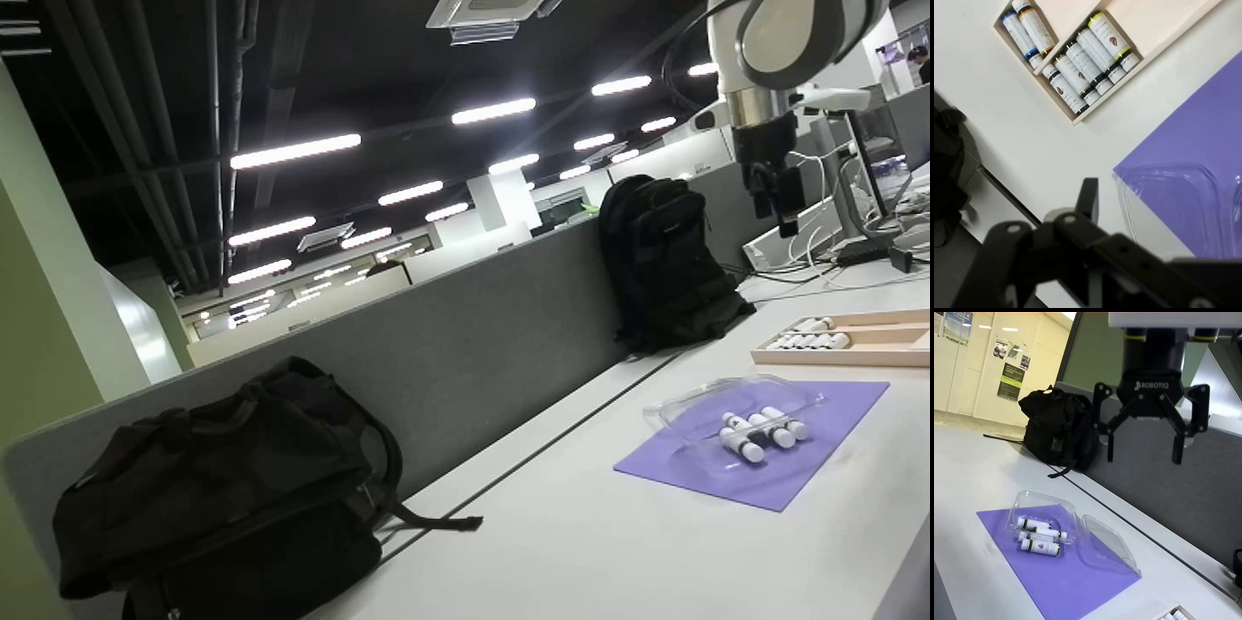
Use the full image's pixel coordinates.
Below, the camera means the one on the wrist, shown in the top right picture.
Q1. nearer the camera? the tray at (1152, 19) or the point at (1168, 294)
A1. The point at (1168, 294)

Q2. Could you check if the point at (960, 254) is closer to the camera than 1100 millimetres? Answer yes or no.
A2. Yes

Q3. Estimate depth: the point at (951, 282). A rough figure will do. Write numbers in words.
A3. Six hundred fifty-two millimetres

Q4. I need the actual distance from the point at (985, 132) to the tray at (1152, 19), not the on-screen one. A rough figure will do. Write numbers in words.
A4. Three hundred forty-seven millimetres

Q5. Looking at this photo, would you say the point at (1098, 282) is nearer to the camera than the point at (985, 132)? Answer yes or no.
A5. Yes

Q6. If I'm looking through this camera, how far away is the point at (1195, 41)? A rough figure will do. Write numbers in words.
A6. Three hundred seventy-one millimetres

